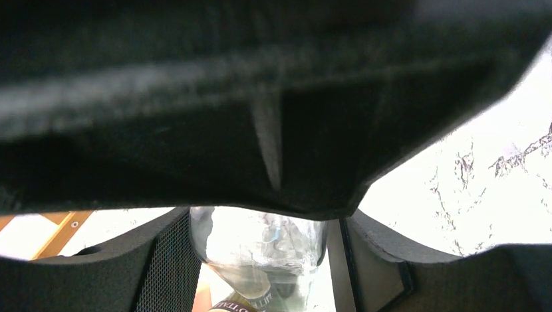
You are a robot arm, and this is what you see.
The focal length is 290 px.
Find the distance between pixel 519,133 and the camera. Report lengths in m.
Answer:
Its depth is about 0.213 m.
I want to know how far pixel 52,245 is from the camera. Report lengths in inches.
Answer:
Estimated at 13.4 in.
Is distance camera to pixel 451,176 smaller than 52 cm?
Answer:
Yep
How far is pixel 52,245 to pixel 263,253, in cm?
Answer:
34.4 cm
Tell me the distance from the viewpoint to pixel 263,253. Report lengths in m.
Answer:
Looks like 0.121 m.
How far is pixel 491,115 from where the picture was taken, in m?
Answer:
I'd estimate 0.220 m.
